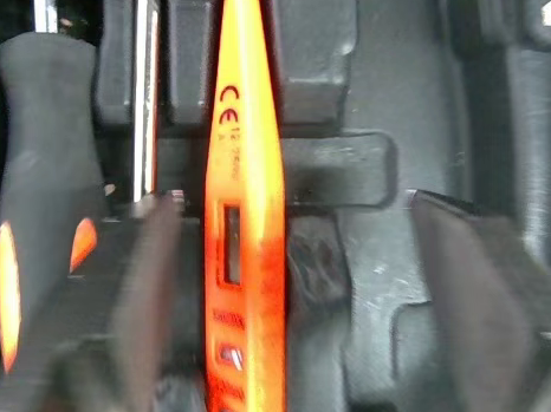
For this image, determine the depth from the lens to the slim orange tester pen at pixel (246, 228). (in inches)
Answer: About 3.8 in.
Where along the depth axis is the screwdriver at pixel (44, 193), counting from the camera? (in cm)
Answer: About 9.2 cm.
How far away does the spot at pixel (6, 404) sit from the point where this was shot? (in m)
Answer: About 0.054 m.
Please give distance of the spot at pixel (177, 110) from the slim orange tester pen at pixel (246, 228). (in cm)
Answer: About 3.0 cm.
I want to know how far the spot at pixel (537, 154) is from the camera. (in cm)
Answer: About 10.7 cm.
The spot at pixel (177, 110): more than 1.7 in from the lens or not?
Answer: Yes.
